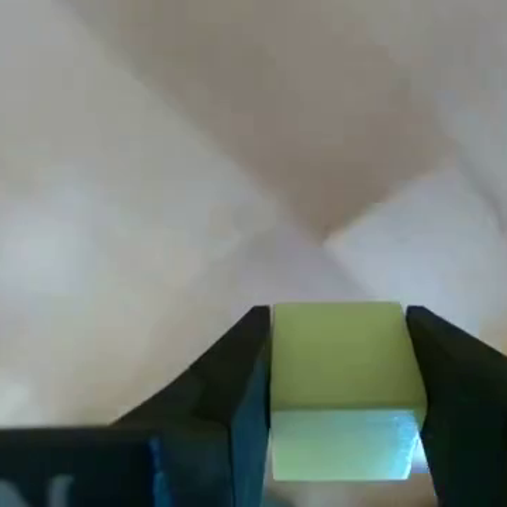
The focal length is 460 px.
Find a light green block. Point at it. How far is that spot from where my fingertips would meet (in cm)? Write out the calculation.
Where the fingertips would meet: pixel (343, 331), depth ≈ 10.9 cm
Light green block: pixel (338, 358), depth ≈ 9.2 cm
Forward = object depth - fingertip depth = 9.2 - 10.9 = -1.7 cm
Right of the fingertips ≈ -0.3 cm
Down from the fingertips ≈ 0.2 cm
Total distance = sqrt(forward^2 + right^2 + down^2) = sqrt((-1.7)^2 + (-0.3)^2 + 0.2^2) = 1.7 cm
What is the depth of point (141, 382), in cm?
19.3
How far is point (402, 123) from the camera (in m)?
0.118
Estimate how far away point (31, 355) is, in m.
0.183
